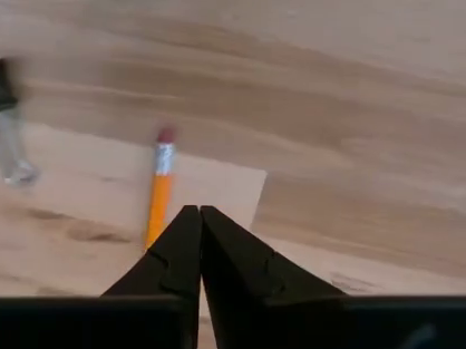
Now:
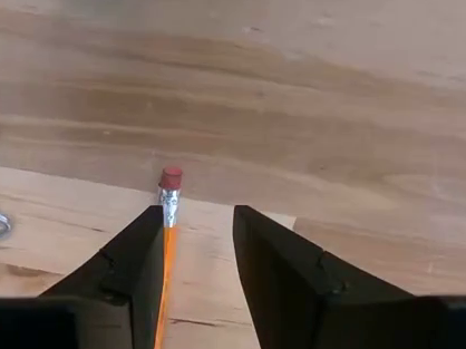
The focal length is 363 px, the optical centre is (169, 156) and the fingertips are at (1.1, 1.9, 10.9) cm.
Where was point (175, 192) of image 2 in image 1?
[170, 147]
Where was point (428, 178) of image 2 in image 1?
[375, 143]
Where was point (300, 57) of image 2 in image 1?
[270, 40]
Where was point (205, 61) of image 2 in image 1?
[197, 42]
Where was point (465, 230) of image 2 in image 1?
[402, 186]
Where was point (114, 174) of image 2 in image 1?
[121, 131]
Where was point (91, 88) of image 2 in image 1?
[108, 61]
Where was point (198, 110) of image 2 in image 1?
[193, 81]
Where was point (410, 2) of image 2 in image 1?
[356, 0]
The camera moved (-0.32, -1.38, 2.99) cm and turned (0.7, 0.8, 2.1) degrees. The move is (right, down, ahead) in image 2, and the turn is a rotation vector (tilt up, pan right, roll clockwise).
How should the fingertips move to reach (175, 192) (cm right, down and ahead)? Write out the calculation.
Match in image 1: (170, 147)
Lens distortion: small
Corrected for the turn = (170, 147) rotated by (-0.7, -0.8, -2.1) degrees = (165, 151)
Disparity in y = 151 - 192 = -41 px
Pixels from centre = 151 - 156 = -5 px
Depth = (focal length × move down - pixels from centre × move ahead) / disparity = (363 × (-1.38) - (-5) × 2.99) / (-41) = (-500.94 - (-14.95)) / (-41) = -485.99 / (-41) = 11.9 cm
Right of the camera = (x - centre x) × depth / focal length = (175 - 169) × 11.9 / 363 = 0.2 cm
Down from the camera = (y - centre y) × depth / focal length = (192 - 156) × 11.9 / 363 = 1.2 cm
Offset = (right, down, depth) - fingertips = (0.2, 1.2, 11.9) - (1.1, 1.9, 10.9) = (-0.9, -0.7, 1.0) cm
Would the fingertips close on that exact spot? maybe
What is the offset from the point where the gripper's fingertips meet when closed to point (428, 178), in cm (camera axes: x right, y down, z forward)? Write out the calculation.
Match in image 1: (375, 143)
Lens distortion: small
Corrected for the turn = (375, 143) rotated by (-0.7, -0.8, -2.1) degrees = (368, 140)
Disparity in x = 368 - 428 = -60 px
Pixels from centre = 368 - 169 = 199 px
Depth = (focal length × move right - pixels from centre × move ahead) / disparity = (363 × (-0.32) - 199 × 2.99) / (-60) = (-116.16 - 595.01) / (-60) = -711.17 / (-60) = 11.9 cm
Right of the camera = (x - centre x) × depth / focal length = (428 - 169) × 11.9 / 363 = 8.5 cm
Down from the camera = (y - centre y) × depth / focal length = (178 - 156) × 11.9 / 363 = 0.7 cm
Offset = (right, down, depth) - fingertips = (8.5, 0.7, 11.9) - (1.1, 1.9, 10.9) = (7.4, -1.2, 1.0) cm
Would the fingertips close on that exact spot? no
